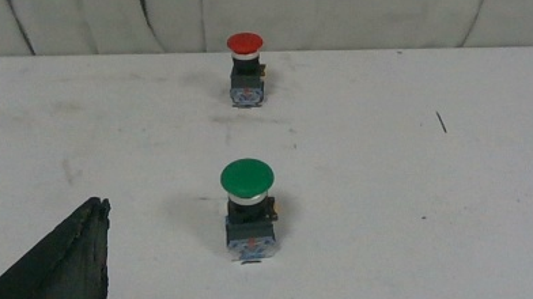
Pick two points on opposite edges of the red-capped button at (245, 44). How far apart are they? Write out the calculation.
True span ≈ 3.7 cm
Endpoints: (227, 44), (263, 44)
Span in pixels = 263 - 227 = 36 px
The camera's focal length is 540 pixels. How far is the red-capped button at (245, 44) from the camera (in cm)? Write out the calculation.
Depth = focal length × true span / span in pixels = 540 × 3.7 / 36 = 55.5 cm
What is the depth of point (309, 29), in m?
0.69
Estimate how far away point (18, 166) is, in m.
0.53
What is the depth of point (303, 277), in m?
0.41
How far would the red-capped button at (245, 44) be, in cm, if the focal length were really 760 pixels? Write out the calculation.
Depth = focal length × true span / span in pixels = 760 × 3.7 / 36 = 78.1 cm
